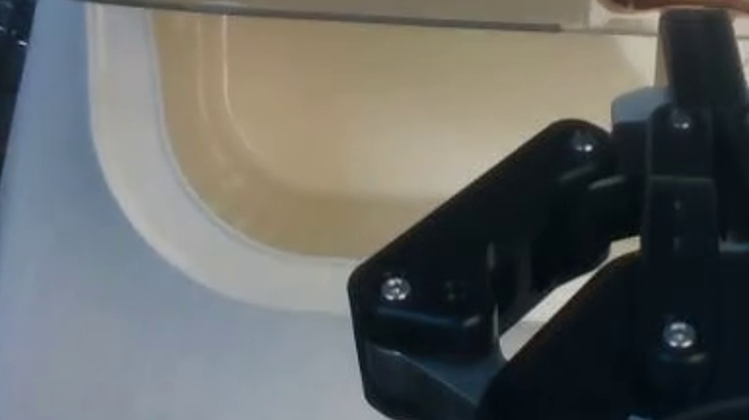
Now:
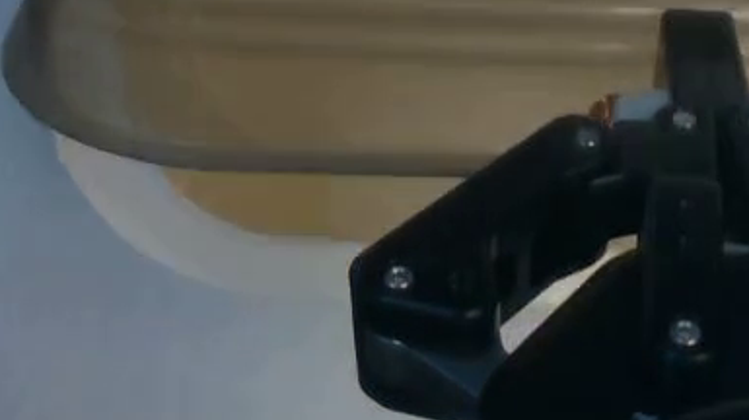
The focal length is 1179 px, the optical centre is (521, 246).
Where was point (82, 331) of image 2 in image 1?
[102, 365]
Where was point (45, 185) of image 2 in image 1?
[73, 227]
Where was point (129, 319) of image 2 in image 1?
[147, 354]
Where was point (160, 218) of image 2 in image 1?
[189, 234]
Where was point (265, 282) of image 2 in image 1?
[283, 293]
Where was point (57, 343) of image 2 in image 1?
[78, 376]
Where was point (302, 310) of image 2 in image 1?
[310, 344]
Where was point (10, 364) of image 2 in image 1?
[33, 396]
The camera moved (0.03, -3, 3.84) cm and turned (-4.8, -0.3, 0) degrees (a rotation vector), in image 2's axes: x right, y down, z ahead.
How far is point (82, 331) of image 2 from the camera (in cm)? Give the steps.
Same point in image 1: (102, 365)
Lens distortion: small
With the camera's turn undone = (102, 365) rotated by (4.8, 0.3, 0) degrees = (111, 266)
Shift in y = 266 - 331 = -65 px
Pixels from centre = 266 - 246 = 20 px
Depth = (focal length * move down - pixels from centre * move ahead) / shift = (1179 * (-3) - 20 * 3.84) / (-65) = (-3537 - 76.8) / (-65) = -3613.8 / (-65) = 55.6 cm
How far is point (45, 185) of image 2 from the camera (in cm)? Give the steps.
Same point in image 1: (73, 227)
Lens distortion: small
With the camera's turn undone = (73, 227) rotated by (4.8, 0.3, 0) degrees = (78, 128)
Shift in y = 128 - 185 = -57 px
Pixels from centre = 128 - 246 = -118 px
Depth = (focal length * move down - pixels from centre * move ahead) / shift = (1179 * (-3) - (-118) * 3.84) / (-57) = (-3537 - (-453.12)) / (-57) = -3083.88 / (-57) = 54.1 cm
